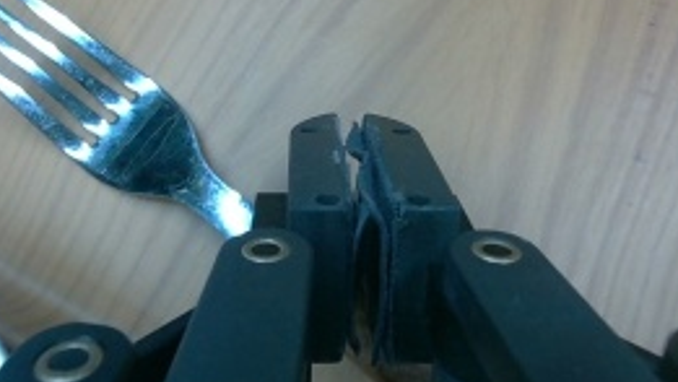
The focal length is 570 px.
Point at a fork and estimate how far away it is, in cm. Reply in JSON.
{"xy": [133, 144], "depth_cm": 12.3}
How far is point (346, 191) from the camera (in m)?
0.086
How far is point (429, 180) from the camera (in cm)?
8.6
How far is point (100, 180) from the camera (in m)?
0.123
